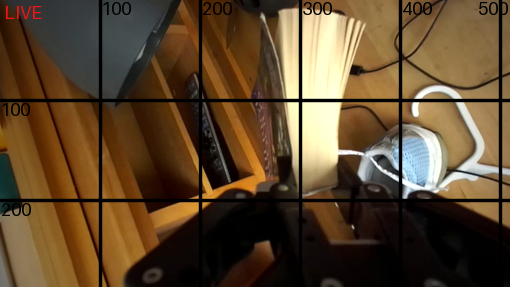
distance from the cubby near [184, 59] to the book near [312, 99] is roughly 426 millimetres
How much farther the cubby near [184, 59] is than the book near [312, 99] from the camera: 373 millimetres.
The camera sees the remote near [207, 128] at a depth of 470 millimetres.
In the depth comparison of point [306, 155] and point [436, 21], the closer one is point [306, 155].
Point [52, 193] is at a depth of 256 millimetres.
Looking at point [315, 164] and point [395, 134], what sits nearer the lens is point [315, 164].
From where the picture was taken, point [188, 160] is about 401 millimetres away.
